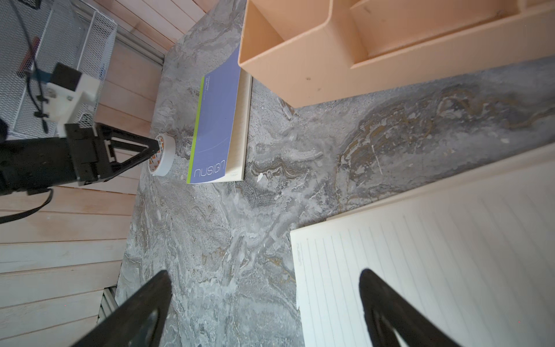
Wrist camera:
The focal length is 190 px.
Operator: Compared with the spot at 491,103, is the spot at 89,256 closer to the camera?
Robot: No.
Operator: Given the spot at 364,182 and the spot at 148,299, return the one closer to the camera.
Robot: The spot at 148,299.
Operator: What's the distance from my viewpoint to the spot at 232,305?
Robot: Approx. 24.9 centimeters.
